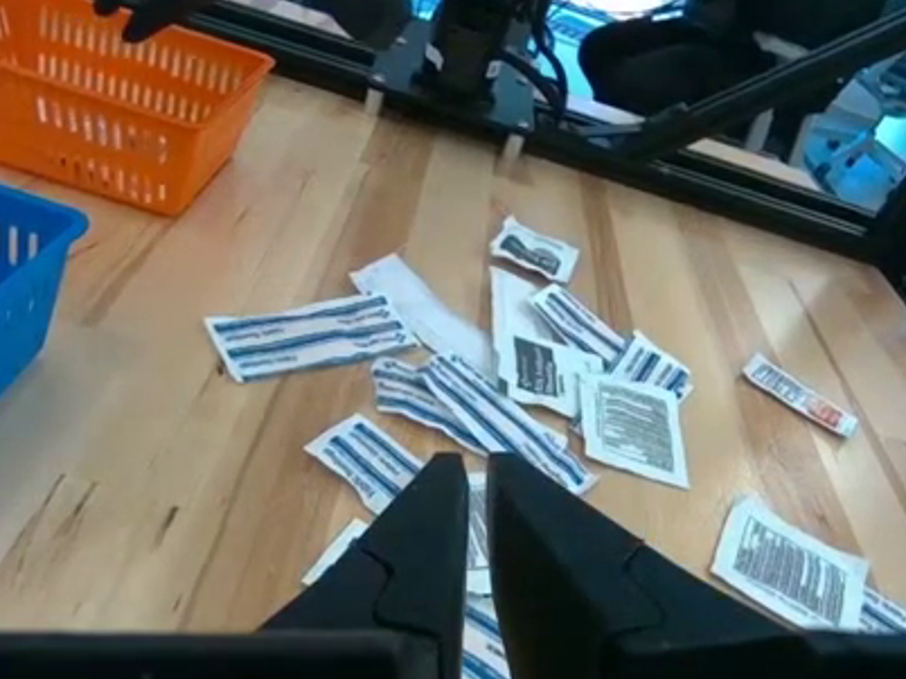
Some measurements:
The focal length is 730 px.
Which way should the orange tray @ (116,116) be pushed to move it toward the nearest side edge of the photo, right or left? left
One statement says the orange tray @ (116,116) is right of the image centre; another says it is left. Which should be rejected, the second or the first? the first
